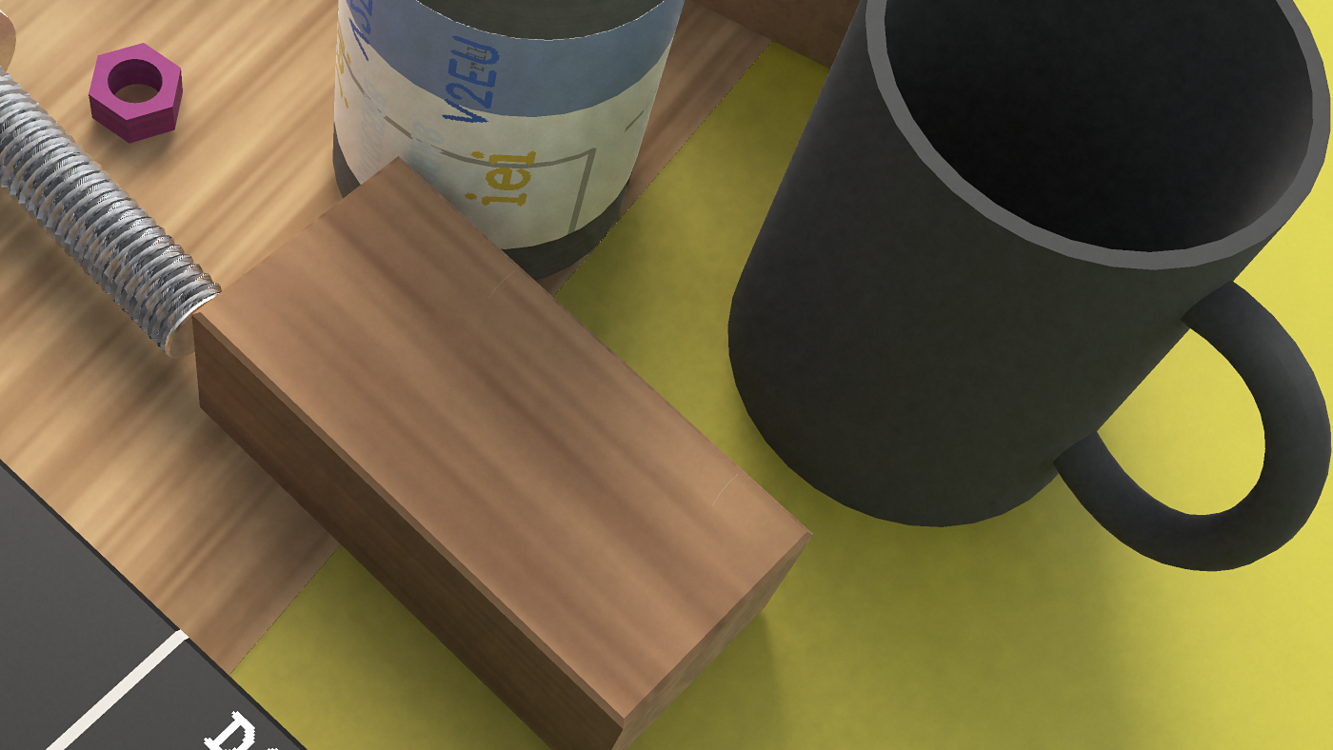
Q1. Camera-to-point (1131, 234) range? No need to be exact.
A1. 36cm

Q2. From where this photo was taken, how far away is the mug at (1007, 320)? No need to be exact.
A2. 30cm

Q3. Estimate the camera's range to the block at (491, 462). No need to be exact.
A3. 32cm

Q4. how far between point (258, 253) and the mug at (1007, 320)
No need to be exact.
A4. 15cm

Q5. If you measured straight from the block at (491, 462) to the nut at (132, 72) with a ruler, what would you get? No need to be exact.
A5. 12cm

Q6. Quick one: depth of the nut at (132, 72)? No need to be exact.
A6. 38cm

